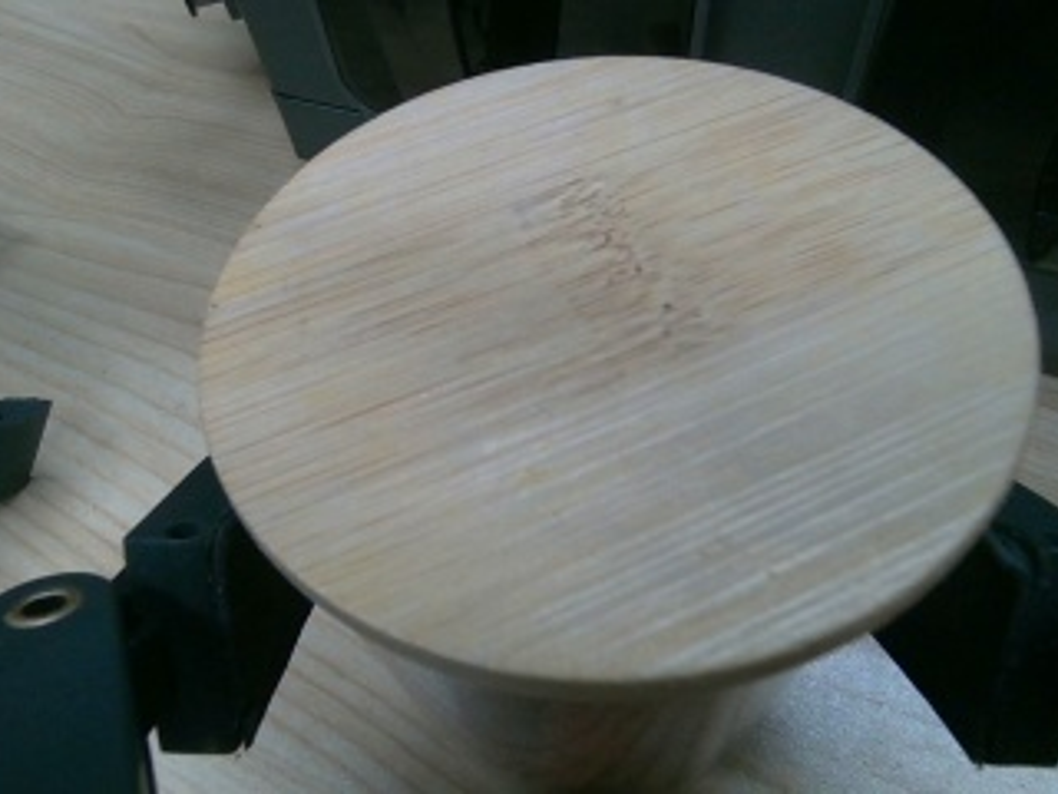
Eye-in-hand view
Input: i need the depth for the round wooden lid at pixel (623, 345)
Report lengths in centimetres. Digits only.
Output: 5.1
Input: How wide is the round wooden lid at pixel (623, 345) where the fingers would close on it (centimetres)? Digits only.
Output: 5.5
